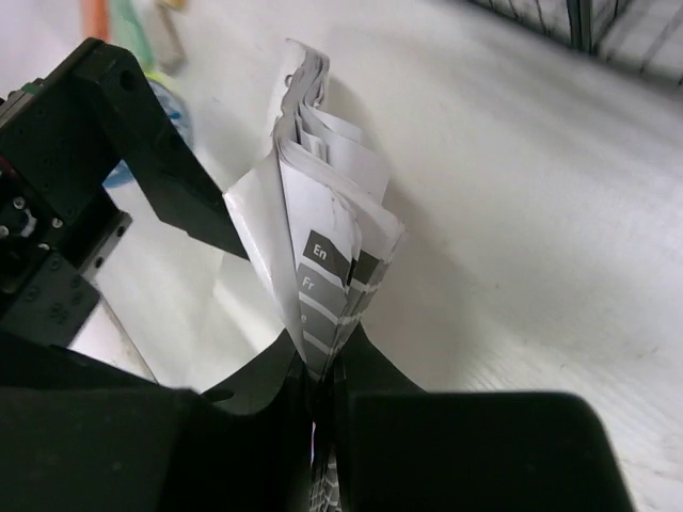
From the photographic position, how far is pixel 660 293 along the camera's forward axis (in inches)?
6.38

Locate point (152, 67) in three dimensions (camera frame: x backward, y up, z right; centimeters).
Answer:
(-33.8, 15.5, -15.5)

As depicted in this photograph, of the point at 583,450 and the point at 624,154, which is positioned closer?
the point at 583,450

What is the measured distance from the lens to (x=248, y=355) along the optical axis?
0.940ft

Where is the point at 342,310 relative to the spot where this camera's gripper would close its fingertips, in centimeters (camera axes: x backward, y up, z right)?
(5.4, 0.8, 0.5)

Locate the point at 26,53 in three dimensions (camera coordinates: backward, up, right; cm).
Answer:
(-46.5, 22.9, -35.4)

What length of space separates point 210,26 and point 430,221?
22.0 centimetres

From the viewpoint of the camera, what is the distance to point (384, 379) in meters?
0.082

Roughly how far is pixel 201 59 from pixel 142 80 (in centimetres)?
15.5

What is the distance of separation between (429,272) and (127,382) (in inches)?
5.67

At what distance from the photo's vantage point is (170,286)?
33.2 centimetres

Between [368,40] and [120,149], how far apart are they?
0.141 meters

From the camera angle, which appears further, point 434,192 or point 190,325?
point 190,325

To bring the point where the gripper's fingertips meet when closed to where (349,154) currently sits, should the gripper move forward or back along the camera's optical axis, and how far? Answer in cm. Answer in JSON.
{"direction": "back", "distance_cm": 2.9}

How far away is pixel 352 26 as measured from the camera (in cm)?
23.5

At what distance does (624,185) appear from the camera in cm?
16.8

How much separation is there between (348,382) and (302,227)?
0.035 m

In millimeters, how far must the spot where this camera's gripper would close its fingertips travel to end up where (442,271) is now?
83

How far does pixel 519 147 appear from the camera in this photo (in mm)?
189

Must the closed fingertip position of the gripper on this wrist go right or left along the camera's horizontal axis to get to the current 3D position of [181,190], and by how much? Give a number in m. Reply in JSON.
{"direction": "left", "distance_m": 0.070}

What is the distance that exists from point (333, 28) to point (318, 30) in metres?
0.011

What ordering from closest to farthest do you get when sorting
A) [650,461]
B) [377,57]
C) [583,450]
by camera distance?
[583,450], [650,461], [377,57]

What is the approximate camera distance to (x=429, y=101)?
212 mm

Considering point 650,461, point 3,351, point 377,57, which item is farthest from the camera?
point 377,57

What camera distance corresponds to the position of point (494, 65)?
7.64 inches

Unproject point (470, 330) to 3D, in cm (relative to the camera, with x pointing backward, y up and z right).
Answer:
(-20.3, -3.4, 6.1)

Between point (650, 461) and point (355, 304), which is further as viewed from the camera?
point (650, 461)
